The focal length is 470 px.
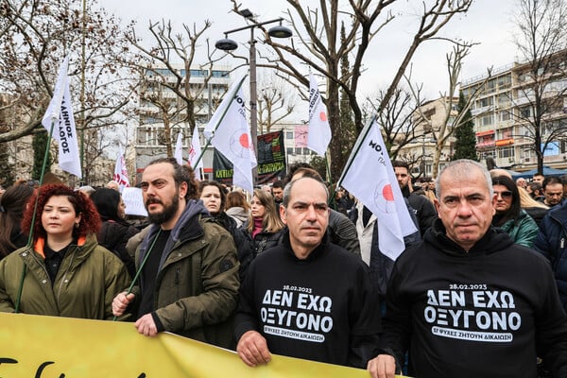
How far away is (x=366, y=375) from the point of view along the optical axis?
7.11ft

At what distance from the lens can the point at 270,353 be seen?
2309 millimetres

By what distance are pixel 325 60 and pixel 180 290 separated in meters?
9.87

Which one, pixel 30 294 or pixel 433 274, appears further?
pixel 30 294

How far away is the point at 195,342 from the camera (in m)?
2.50

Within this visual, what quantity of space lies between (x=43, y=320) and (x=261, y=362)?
4.31 ft

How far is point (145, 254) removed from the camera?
2.99m

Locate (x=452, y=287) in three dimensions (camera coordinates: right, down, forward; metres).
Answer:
(0.77, 0.45, 2.14)

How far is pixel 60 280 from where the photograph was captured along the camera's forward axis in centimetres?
288

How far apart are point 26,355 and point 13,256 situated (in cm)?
63

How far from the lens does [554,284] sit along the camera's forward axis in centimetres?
211

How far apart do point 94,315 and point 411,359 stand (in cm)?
189

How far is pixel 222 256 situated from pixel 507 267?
1529 millimetres

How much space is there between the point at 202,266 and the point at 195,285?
0.41 ft

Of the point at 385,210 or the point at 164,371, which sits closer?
the point at 164,371

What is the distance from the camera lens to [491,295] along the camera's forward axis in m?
2.07

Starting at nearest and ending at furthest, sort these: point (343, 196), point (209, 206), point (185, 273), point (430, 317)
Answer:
point (430, 317)
point (185, 273)
point (209, 206)
point (343, 196)

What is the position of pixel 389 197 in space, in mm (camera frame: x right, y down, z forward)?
(787, 59, 3488)

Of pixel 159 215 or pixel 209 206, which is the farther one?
pixel 209 206

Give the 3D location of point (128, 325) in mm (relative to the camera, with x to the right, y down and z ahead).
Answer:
(-853, 750, 2588)

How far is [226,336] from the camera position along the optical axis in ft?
9.41

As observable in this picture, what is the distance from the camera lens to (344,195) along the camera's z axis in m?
14.0

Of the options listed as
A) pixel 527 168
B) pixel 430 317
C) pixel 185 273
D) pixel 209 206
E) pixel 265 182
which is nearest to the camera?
pixel 430 317
